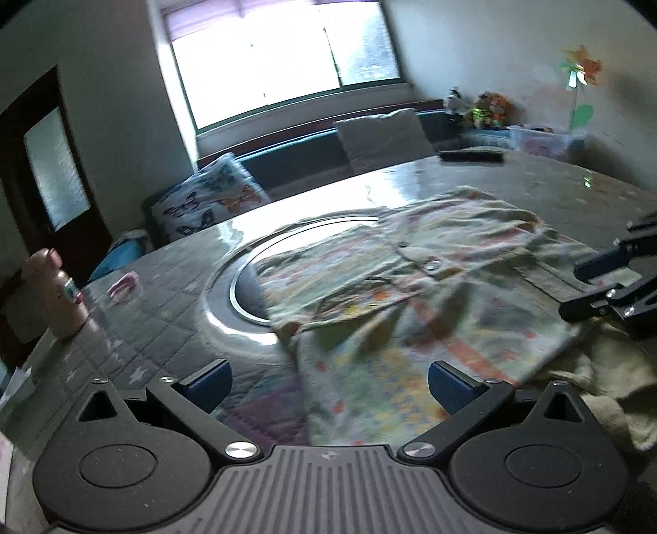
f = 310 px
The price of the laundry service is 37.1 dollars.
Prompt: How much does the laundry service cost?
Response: 37.1 dollars

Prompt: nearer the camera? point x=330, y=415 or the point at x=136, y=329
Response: Point x=330, y=415

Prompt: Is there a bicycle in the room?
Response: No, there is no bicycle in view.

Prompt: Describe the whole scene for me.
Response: A colourful patterned shirt lies spread out over a table in a room, with a pink bottle off to the left and black gripper parts in the foreground. Behind it is a dark blue seat with cushions beneath a bright window. A few toys and a flower-shaped pinwheel sit in the far right corner, and a dark door with a glass panel is on the left.

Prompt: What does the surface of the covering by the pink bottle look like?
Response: It has a quilted diamond pattern with small star shapes on it.

